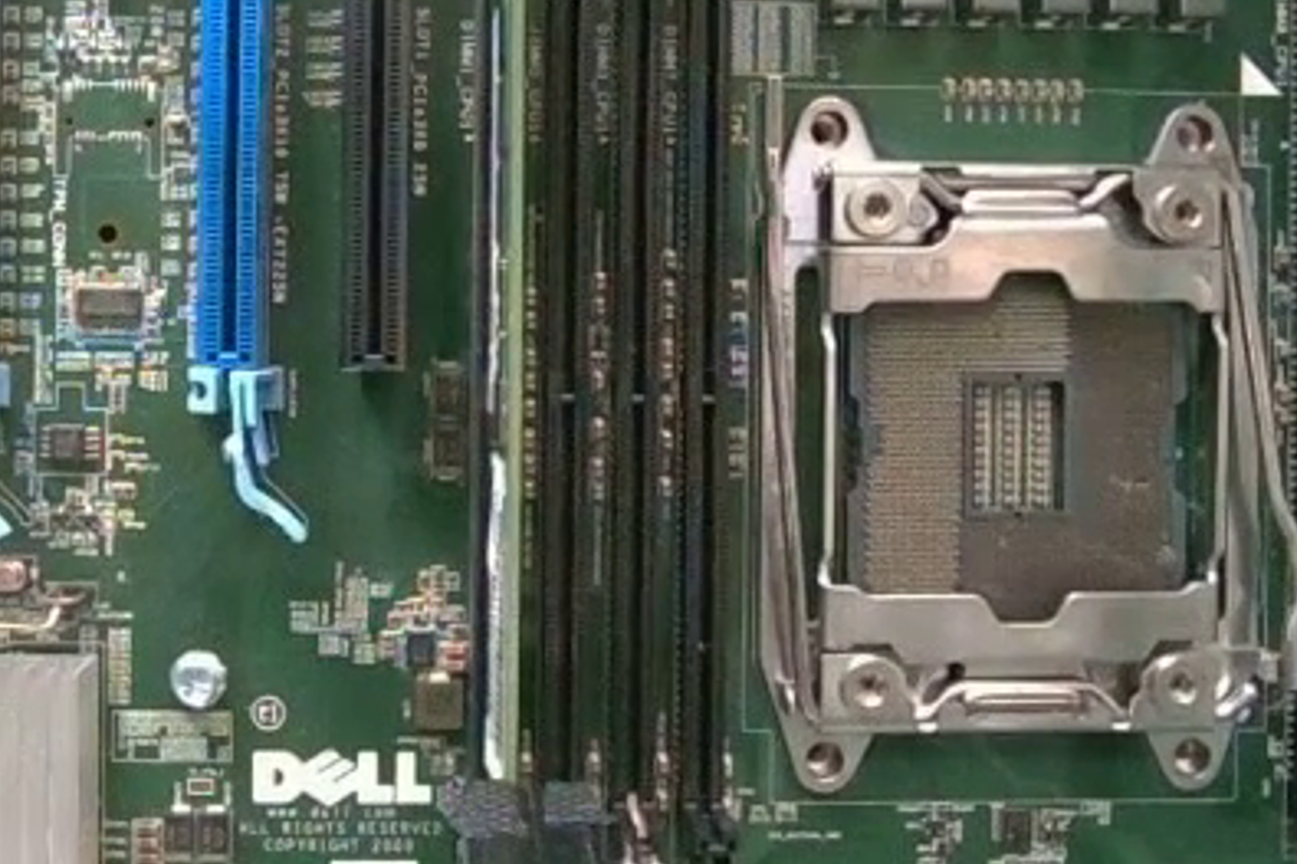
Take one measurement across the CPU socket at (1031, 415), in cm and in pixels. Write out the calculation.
True size ≈ 8.5 cm
Endpoints: (1029, 167), (1034, 732)
Apparent size = √((1034 − 1029)² + (732 − 167)²) = 565 px
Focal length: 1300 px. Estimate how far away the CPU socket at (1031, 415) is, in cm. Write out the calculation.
Distance from the camera = focal length × true size ÷ apparent size = 1300 × 8.5 ÷ 565 = 19.6 cm
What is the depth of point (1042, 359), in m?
0.195
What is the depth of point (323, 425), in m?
0.195
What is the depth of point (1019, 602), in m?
0.194
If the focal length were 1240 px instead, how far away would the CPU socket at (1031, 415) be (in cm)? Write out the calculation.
Distance from the camera = focal length × true size ÷ apparent size = 1240 × 8.5 ÷ 565 = 18.7 cm
